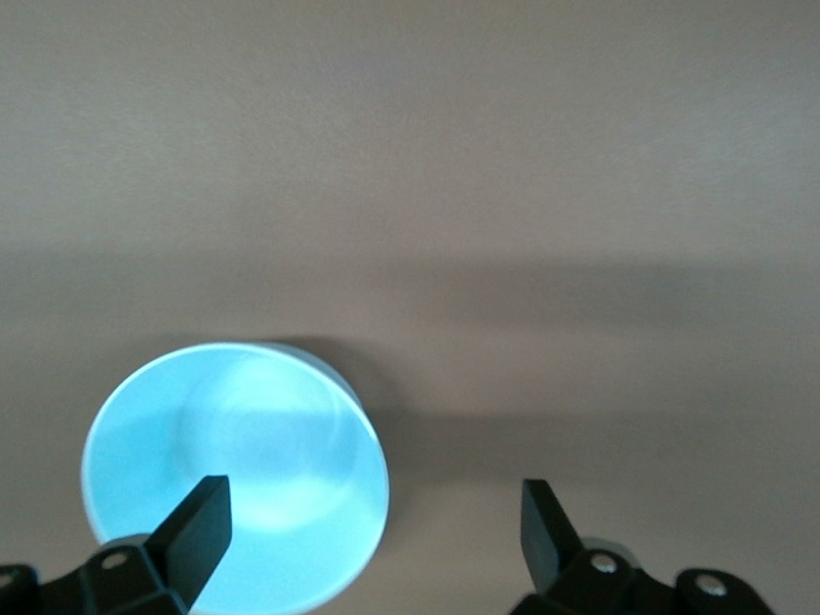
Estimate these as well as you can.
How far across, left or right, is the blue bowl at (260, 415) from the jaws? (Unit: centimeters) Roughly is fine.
6 centimeters left.

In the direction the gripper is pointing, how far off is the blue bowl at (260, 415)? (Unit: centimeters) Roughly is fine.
Roughly 7 centimeters.

